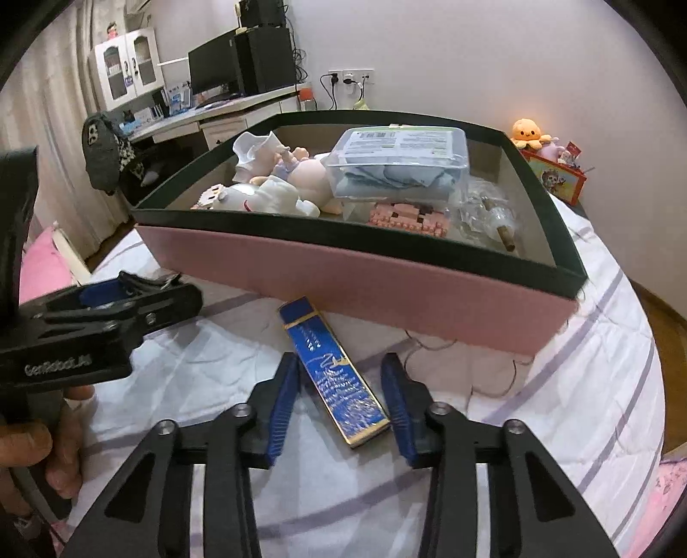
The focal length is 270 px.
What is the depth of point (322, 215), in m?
0.195
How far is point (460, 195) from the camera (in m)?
0.142
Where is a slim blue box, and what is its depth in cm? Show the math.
Location: (331, 364)
Endpoints: (311, 381), (349, 359)
Span in the image = √((349 − 311)² + (381 − 359)²) = 44 px
Physical span ≈ 1.9 cm
Distance from the camera = focal length × physical span / span in the image = 270 × 1.9 / 44 = 11.7 cm
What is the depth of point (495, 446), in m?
0.061
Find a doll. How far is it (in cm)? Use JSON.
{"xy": [308, 174], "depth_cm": 17.7}
